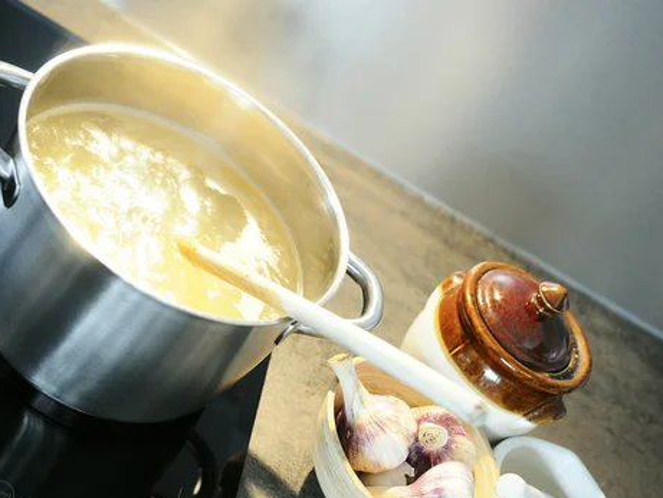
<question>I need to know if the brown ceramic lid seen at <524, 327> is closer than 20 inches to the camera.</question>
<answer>No.</answer>
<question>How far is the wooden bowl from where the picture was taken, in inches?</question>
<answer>32.9 inches.</answer>
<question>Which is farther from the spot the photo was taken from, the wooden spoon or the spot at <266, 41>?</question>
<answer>The spot at <266, 41>.</answer>
